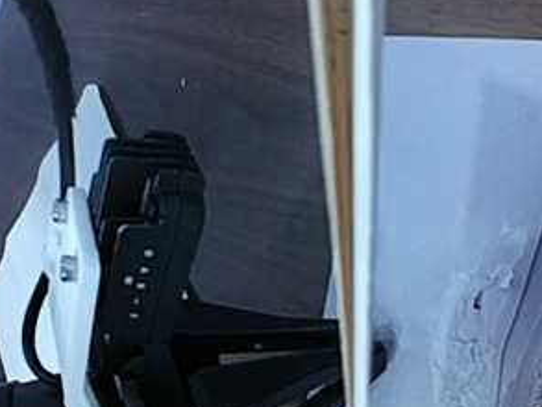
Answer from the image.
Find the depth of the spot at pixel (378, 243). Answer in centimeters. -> 24.4 cm
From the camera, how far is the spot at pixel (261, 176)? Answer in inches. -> 11.6 in
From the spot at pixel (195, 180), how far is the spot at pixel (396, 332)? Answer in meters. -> 0.121 m
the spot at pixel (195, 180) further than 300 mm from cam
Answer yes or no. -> no
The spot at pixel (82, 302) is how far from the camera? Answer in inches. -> 5.9 in
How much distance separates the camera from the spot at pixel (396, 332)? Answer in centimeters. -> 23.6 cm
